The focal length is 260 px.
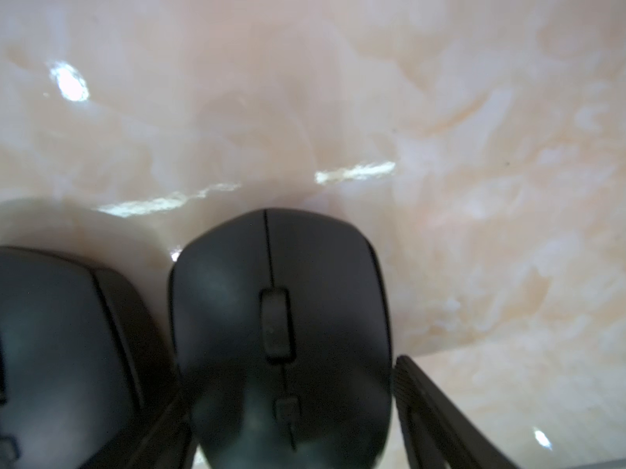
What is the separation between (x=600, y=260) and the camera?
94 mm

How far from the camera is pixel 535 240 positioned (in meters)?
0.09

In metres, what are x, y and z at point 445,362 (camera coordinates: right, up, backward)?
(0.052, -0.047, -0.108)

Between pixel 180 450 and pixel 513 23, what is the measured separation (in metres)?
0.14

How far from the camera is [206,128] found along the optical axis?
0.06 meters

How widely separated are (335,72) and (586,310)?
12.2 cm

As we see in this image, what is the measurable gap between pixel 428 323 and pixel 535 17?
0.279ft

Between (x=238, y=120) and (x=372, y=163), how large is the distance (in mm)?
36

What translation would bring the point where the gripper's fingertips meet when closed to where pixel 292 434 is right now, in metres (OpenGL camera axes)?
(-0.001, 0.001, 0.031)

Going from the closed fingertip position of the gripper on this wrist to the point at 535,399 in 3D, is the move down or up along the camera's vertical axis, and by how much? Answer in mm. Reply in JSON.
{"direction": "down", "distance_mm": 21}

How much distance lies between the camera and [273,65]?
0.06 meters

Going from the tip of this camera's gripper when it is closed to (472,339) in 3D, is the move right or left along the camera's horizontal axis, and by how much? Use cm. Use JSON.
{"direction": "right", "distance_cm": 6.4}

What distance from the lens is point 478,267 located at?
9.0 cm

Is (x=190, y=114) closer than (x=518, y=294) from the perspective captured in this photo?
Yes

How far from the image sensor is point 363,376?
0.07 metres

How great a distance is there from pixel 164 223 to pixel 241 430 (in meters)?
0.05

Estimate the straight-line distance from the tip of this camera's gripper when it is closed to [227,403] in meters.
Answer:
0.04

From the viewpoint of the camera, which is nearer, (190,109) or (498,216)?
(190,109)

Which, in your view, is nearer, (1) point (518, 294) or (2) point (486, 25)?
(2) point (486, 25)

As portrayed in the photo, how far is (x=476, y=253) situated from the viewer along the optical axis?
8.7cm

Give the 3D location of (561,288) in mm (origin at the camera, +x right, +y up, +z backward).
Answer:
(87, -18, -98)

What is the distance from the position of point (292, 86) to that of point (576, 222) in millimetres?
96

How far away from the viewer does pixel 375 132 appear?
6.8 cm

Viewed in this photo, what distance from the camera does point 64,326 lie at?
0.06m

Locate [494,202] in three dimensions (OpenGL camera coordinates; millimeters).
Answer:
(53, 9, -80)
